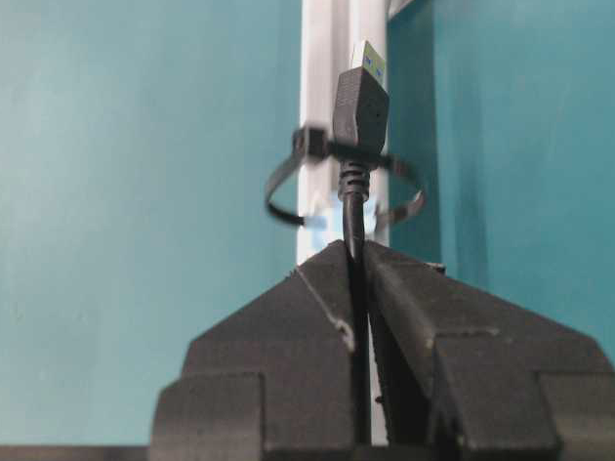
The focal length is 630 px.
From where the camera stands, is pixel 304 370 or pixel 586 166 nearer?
pixel 304 370

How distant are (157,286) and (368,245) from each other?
10.7cm

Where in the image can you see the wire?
(354, 216)

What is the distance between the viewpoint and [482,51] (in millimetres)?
249

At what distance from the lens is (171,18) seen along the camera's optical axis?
0.257m

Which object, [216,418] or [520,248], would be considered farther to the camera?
[520,248]

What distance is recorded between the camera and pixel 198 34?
25.5cm

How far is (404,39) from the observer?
252 mm

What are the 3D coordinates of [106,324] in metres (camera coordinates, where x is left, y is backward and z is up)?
(0.071, -0.223, -0.033)

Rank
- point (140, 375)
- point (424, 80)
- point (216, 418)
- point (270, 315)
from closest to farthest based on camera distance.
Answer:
point (216, 418), point (270, 315), point (140, 375), point (424, 80)

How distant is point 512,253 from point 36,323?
171mm

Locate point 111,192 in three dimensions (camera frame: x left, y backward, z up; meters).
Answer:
(0.073, -0.237, 0.014)

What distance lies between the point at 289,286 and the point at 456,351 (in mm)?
39

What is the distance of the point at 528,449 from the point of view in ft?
0.205

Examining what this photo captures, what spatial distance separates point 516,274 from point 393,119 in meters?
0.073

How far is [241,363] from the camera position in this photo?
7.4 cm

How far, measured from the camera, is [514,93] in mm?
244

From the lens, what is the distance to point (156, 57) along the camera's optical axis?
0.828 feet
